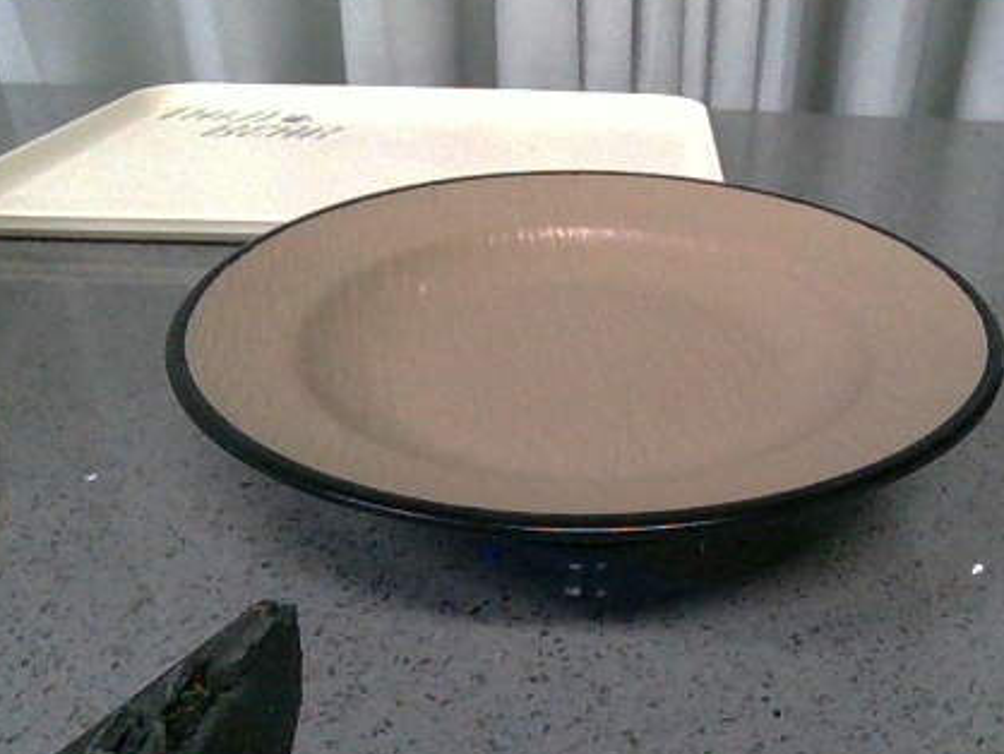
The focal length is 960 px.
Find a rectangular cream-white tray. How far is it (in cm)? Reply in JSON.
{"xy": [207, 164], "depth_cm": 54.1}
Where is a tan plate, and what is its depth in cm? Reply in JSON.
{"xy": [548, 356], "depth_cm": 30.0}
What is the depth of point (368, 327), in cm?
29.3
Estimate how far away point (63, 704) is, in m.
0.202
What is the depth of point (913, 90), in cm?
67.5
